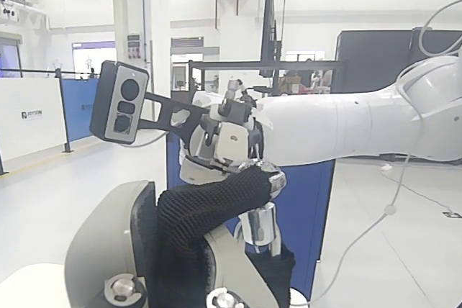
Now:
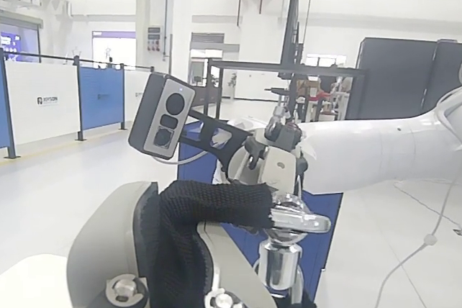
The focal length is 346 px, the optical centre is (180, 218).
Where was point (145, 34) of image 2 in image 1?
[125, 42]
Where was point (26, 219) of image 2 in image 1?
[18, 233]
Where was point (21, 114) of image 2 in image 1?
[6, 129]
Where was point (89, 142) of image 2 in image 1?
[77, 153]
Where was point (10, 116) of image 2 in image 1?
out of view
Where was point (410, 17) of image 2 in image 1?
[384, 8]
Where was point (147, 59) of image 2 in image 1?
hidden
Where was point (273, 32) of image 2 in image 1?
[251, 32]
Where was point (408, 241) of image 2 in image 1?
[399, 227]
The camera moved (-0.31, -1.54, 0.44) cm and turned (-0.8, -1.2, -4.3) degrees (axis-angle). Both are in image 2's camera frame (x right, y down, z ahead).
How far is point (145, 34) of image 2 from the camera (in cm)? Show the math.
Same point in image 1: (125, 42)
Lens distortion: small
Without the rotation = (125, 42) rotated by (0.8, 1.2, 4.3) degrees = (146, 33)
Shift in x = 146 − 145 = 1 px, too small to triangulate
Estimated depth ≈ 492.8 cm
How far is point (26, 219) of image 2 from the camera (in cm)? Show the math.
Same point in image 1: (18, 233)
Lens distortion: small
Without the rotation = (18, 233) rotated by (0.8, 1.2, 4.3) degrees = (26, 216)
Shift in y = 216 − 219 = -3 px, too small to triangulate
Estimated depth ≈ 243.0 cm
